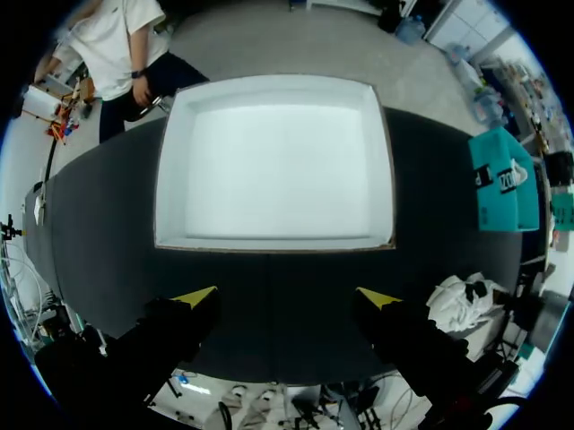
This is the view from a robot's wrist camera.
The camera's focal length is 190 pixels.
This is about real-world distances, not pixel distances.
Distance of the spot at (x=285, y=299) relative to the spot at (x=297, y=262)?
About 8.1 centimetres.

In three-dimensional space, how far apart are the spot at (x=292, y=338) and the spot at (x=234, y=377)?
About 21.7 centimetres.

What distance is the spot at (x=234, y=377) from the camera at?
About 35.0 centimetres.

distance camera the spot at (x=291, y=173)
About 34.7 centimetres.

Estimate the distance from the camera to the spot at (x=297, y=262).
About 35.0 centimetres.

